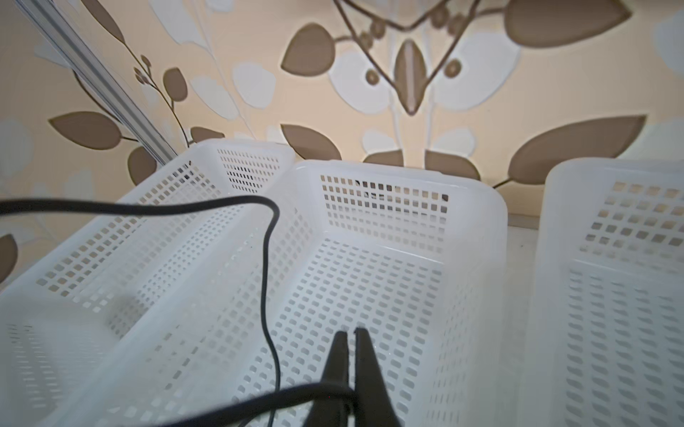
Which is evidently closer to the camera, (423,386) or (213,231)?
(423,386)

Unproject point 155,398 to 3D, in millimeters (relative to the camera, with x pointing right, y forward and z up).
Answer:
(-172, 210, -158)

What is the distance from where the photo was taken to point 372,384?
0.067 m

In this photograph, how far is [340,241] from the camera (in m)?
0.348

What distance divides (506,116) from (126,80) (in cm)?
65.1

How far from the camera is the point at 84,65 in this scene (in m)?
0.442

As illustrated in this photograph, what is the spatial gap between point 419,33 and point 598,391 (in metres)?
0.331

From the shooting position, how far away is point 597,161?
0.214 metres

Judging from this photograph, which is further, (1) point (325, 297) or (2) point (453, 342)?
(1) point (325, 297)

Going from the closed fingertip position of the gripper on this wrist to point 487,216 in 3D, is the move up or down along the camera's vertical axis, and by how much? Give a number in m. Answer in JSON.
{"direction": "up", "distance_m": 0.042}

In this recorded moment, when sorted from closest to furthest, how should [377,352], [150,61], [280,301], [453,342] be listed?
[453,342] → [377,352] → [280,301] → [150,61]

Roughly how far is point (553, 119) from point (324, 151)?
0.293 meters

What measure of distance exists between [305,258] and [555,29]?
0.344m

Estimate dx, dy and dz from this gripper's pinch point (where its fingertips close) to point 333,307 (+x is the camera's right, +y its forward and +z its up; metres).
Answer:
(-0.019, 0.193, -0.063)

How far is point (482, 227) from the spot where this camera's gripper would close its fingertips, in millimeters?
171

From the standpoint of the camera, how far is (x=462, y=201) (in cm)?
23.9

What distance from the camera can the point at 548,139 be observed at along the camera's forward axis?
0.261 meters

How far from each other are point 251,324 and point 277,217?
12.2 centimetres

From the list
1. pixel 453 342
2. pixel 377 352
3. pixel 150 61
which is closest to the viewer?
pixel 453 342

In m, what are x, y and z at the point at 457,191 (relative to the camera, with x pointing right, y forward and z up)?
(0.106, 0.239, 0.014)

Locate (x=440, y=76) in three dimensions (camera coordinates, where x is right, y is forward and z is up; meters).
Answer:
(0.096, 0.257, 0.131)

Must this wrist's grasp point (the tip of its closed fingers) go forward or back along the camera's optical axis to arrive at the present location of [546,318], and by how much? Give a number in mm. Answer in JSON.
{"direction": "forward", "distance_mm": 54}

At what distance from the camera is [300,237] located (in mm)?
338

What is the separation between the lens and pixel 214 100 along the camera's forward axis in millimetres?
407

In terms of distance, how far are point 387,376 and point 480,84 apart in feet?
0.953

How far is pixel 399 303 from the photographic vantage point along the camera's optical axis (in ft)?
0.896

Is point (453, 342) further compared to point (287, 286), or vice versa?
point (287, 286)
